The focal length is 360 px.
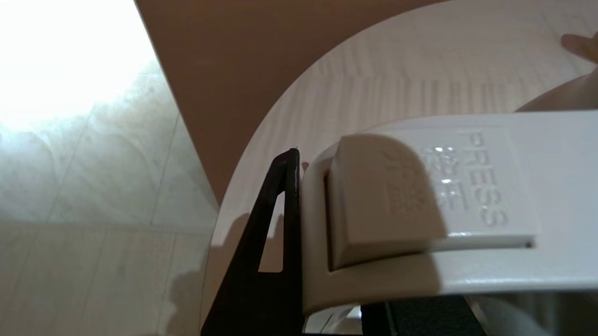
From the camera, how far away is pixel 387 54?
35.3 cm

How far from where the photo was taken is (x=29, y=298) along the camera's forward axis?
3.318 ft

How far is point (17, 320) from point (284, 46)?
42.86 inches

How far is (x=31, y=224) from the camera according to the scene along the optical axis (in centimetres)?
112.8

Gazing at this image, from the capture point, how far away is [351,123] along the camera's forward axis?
11.62 inches

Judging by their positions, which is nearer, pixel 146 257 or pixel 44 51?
pixel 146 257

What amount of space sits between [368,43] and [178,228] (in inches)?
37.26

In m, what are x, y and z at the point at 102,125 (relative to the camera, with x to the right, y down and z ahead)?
(-0.734, -0.159, 1.343)

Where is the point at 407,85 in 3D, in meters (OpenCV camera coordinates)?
(0.097, -0.074, 0.328)

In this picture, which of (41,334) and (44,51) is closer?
(41,334)

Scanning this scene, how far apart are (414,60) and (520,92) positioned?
96 millimetres

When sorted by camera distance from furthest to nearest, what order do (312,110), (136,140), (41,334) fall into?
(136,140) > (41,334) > (312,110)

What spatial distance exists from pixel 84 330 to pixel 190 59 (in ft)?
2.848

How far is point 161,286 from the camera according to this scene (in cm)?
103.7

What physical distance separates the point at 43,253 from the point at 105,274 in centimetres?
21.6

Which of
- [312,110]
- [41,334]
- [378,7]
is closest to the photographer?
[312,110]

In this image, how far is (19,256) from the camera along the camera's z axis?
42.29 inches

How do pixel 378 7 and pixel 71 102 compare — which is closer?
pixel 378 7

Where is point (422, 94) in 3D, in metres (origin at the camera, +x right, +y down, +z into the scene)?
(0.107, -0.064, 0.320)

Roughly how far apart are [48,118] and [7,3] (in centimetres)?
80.1

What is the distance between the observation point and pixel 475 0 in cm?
40.5

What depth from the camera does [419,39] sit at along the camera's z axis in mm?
367

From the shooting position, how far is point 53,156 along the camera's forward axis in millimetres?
1268
